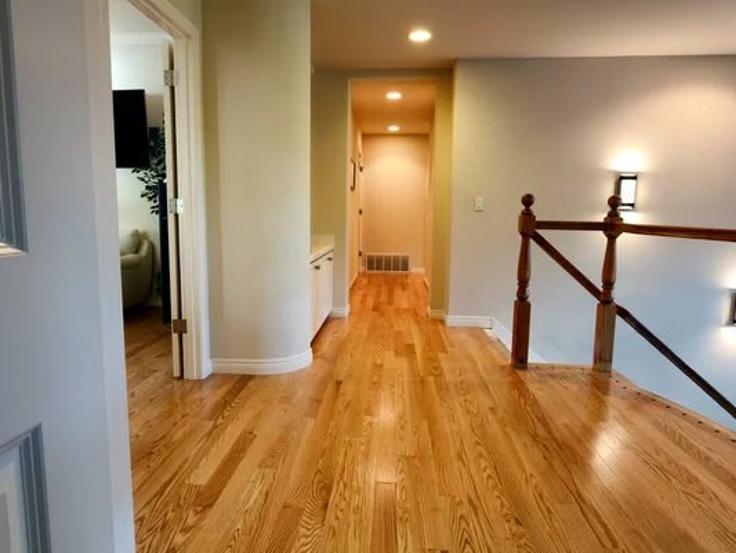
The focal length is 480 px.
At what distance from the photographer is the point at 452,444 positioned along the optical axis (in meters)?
2.03

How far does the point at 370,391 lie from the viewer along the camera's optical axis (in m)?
2.61

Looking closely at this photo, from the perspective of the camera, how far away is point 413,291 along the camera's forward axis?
6325mm

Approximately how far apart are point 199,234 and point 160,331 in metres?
1.57

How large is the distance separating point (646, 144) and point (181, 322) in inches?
151

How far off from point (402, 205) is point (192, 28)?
596 cm

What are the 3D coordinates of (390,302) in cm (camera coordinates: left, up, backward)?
(-25, -29, -546)

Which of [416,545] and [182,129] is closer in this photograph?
[416,545]

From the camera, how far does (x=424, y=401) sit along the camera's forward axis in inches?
98.0

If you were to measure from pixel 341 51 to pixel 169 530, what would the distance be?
3508 mm

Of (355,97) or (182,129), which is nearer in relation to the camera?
(182,129)

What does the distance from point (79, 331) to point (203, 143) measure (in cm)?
237

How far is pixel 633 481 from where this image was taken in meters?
1.77

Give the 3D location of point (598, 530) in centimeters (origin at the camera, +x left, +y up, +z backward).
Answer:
(-71, -79, -150)

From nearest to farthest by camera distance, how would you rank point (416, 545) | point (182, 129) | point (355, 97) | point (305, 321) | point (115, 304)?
point (115, 304) < point (416, 545) < point (182, 129) < point (305, 321) < point (355, 97)

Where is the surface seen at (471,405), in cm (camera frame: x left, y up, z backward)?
(-53, -66, -245)

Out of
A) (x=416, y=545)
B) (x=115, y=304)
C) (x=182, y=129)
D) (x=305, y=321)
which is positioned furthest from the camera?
(x=305, y=321)

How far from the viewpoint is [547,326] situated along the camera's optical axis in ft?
13.8

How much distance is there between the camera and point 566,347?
4.20 m

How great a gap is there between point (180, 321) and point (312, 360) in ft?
2.88

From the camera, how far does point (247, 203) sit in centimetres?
275

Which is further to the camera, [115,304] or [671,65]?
[671,65]

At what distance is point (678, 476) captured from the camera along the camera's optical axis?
181cm
